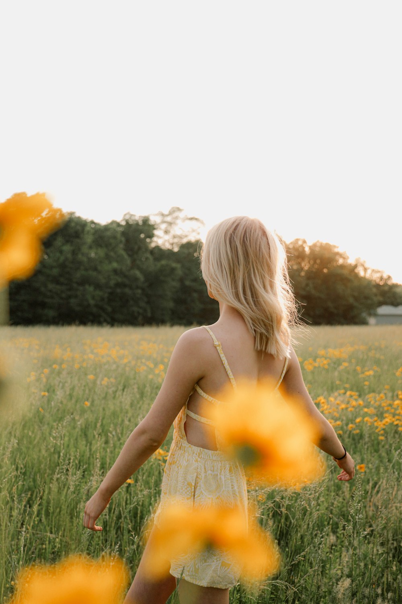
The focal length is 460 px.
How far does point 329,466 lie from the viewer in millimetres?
3244

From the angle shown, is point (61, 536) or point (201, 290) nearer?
point (61, 536)

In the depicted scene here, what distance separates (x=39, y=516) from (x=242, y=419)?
167cm

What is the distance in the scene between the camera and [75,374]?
6141 millimetres

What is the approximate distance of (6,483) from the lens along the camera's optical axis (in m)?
2.39

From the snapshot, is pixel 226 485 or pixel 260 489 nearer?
pixel 226 485

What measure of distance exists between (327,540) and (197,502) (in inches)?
51.0

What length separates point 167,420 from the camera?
146 centimetres

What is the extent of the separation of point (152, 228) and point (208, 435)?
1453 inches

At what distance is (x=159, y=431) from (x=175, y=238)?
41.1 meters

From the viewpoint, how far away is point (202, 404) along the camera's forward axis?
4.96ft

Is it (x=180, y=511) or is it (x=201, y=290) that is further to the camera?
(x=201, y=290)

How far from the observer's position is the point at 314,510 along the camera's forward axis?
7.74 ft

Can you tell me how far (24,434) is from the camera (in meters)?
3.42

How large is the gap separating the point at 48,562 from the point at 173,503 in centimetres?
103

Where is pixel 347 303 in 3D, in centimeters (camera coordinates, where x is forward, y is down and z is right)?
(4722, 15, 1513)

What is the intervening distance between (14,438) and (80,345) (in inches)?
270

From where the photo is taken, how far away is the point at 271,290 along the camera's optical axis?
1568mm

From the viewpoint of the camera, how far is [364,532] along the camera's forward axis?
178cm

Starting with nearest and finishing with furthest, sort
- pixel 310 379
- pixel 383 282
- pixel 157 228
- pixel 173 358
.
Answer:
pixel 173 358
pixel 310 379
pixel 157 228
pixel 383 282

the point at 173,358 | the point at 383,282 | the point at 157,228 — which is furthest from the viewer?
the point at 383,282

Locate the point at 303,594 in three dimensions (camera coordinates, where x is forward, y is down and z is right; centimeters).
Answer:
(201, 129, 45)

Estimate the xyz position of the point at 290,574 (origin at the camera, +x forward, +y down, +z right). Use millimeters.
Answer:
(2176, 1299, 429)
